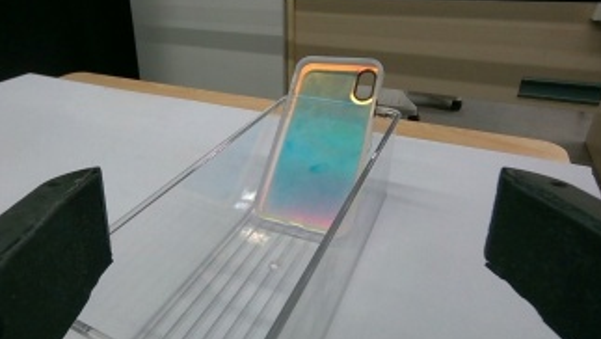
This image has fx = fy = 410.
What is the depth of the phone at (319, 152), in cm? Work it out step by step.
Physical size: about 14.4 cm
Opposite edges: (298, 225), (346, 59)
Apparent size = sqrt((346 - 298)^2 + (225 - 59)^2) = 173 px
Distance = focal length * physical size / apparent size = 410 * 14.4 / 173 = 34.1 cm
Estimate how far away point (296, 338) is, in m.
0.166
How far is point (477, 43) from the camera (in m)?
1.267
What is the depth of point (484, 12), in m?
1.215
